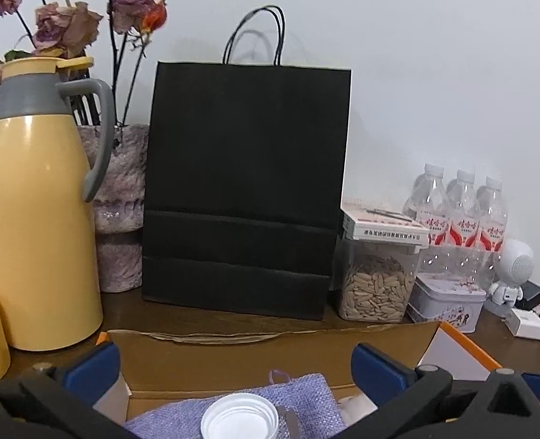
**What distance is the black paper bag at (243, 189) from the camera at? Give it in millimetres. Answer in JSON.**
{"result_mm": 441}

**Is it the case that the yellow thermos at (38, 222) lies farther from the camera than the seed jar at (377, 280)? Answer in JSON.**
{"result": false}

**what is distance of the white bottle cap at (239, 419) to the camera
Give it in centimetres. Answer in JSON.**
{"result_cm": 16.2}

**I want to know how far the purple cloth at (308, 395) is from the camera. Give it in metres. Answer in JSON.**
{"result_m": 0.203}

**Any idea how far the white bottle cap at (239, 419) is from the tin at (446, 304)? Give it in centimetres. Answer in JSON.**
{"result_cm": 38.1}

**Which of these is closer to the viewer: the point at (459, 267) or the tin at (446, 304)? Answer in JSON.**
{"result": "tin at (446, 304)"}

